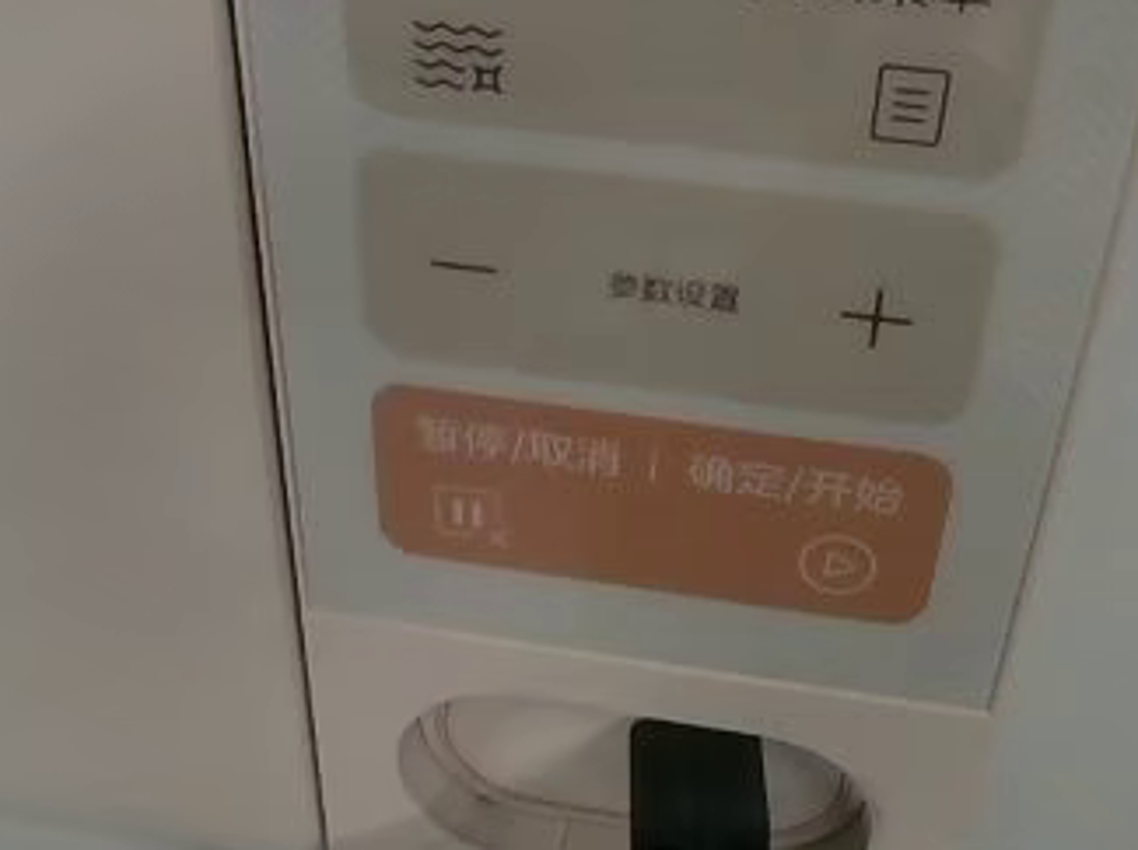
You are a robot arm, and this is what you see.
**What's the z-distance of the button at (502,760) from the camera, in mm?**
Roughly 168 mm

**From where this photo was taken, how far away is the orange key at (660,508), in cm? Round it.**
Roughly 14 cm

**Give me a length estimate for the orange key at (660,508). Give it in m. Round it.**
Roughly 0.06 m

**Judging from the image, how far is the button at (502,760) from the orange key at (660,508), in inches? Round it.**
Roughly 2 in

